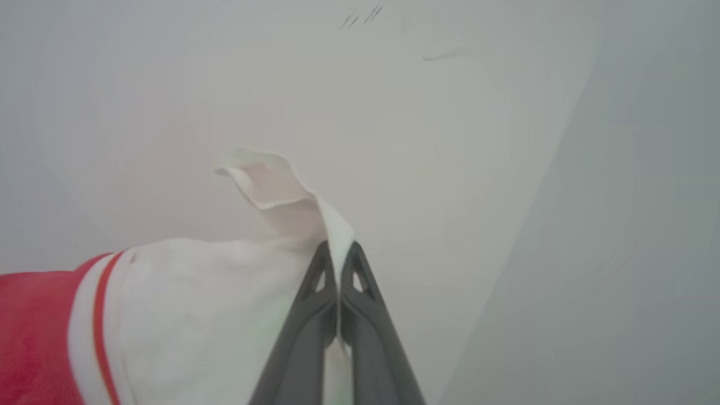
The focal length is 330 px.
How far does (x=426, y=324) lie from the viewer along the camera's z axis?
1.394 feet

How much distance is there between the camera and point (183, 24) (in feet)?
1.153

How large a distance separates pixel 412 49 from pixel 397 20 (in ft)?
0.145

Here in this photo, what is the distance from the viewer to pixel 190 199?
356 millimetres

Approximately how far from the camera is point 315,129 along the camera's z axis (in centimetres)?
39.7

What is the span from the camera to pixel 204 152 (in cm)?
36.4

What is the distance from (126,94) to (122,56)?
0.140 feet

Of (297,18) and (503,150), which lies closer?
(297,18)

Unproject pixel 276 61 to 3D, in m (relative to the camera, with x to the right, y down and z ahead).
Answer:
(-0.100, -0.170, 0.383)

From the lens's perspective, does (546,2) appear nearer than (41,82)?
No

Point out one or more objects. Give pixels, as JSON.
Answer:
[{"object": "garment", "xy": [199, 313]}]

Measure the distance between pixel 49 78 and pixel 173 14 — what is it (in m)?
0.150

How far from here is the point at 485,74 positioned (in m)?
0.431

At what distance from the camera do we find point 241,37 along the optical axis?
0.371m

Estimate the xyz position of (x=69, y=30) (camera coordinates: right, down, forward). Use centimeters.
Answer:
(-31.8, -18.9, 32.1)

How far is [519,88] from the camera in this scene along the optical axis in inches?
17.31

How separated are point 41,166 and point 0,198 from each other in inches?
2.11
